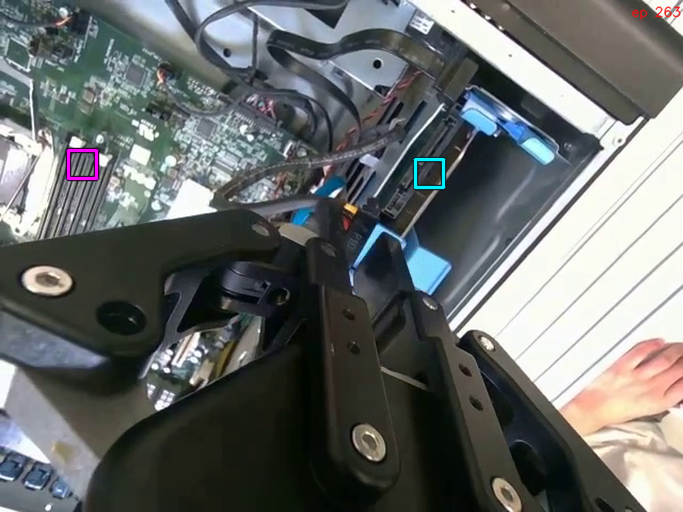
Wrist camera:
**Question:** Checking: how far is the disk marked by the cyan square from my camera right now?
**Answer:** 20.3 centimetres

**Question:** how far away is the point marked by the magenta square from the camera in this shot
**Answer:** 32.6 centimetres

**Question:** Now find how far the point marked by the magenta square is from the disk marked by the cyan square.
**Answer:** 27.5 centimetres

